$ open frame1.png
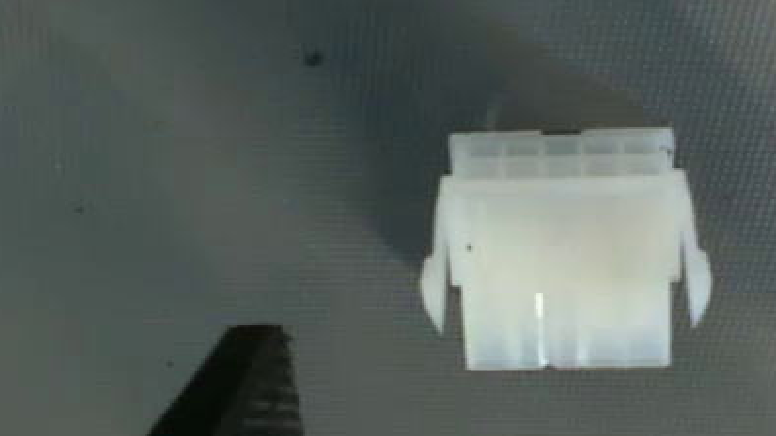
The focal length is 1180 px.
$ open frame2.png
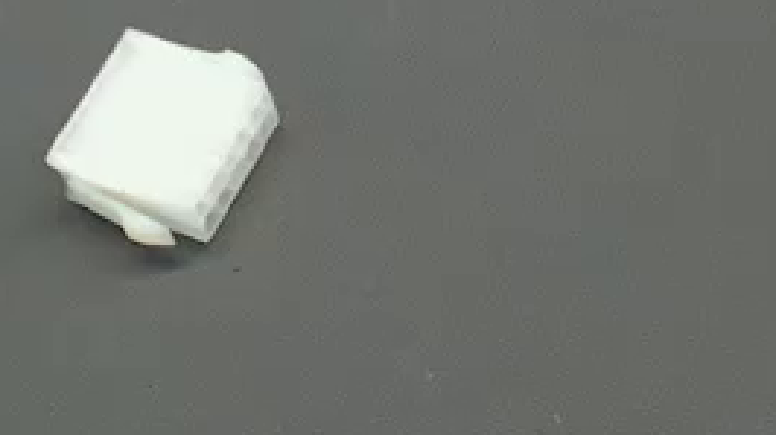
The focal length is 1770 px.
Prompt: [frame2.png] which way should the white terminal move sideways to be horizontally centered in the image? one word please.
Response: Right

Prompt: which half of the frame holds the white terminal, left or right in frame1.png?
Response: Right

